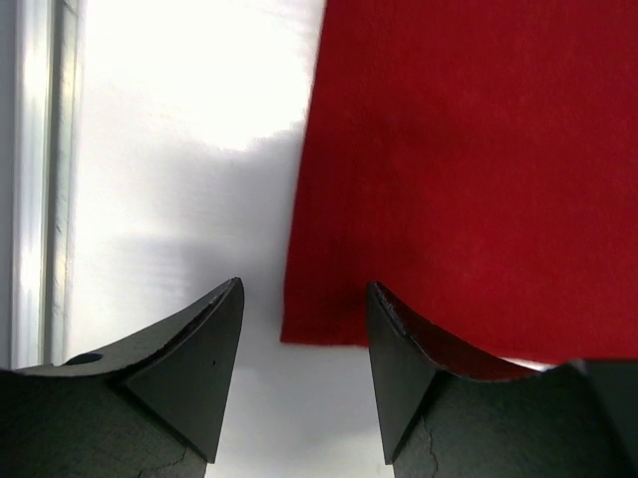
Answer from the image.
I'd like the distance from the camera to the metal rail located at (45,179). Answer in a sentence. It's 15.3 cm away.
Camera distance of the spot at pixel (540,70)? Answer in a sentence. It's 14.5 cm away.
From this vantage point, how far off is the spot at pixel (161,233)? Answer in a sentence. I'd estimate 14.4 cm.
what is distance of the spot at pixel (212,156) to the camera
Tell me briefly. Around 14.0 cm.
So how far away from us is the spot at pixel (558,30) in this picture? Answer in a sentence. That's 14.2 cm.
Report the point-to-point distance between the spot at pixel (558,30) and the metal rail located at (45,179). Answer in a sentence. The distance is about 20.4 cm.
What's the depth to the spot at pixel (256,362)? Answer in a sentence. I'd estimate 15.8 cm.
Work out how much farther the spot at pixel (562,311) lies from the camera than the spot at pixel (164,436) does. Tell me briefly. About 8.8 cm further away.
